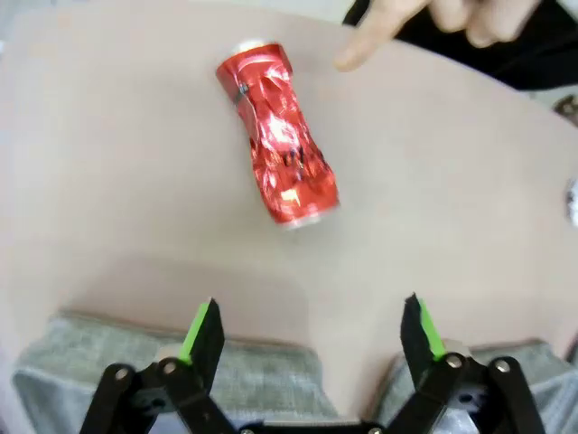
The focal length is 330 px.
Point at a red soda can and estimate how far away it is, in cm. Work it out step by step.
Pixel: (279, 169)
Edges: (249, 145), (305, 122)
Size in the image = √((305 - 249)² + (145 - 122)²) = 61 px
Physical size ≈ 4.1 cm
Distance from the camera = focal length · physical size / size in the image = 330 · 4.1 / 61 = 22.2 cm
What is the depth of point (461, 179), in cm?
27.5
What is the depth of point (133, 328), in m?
0.264
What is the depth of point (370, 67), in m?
0.247
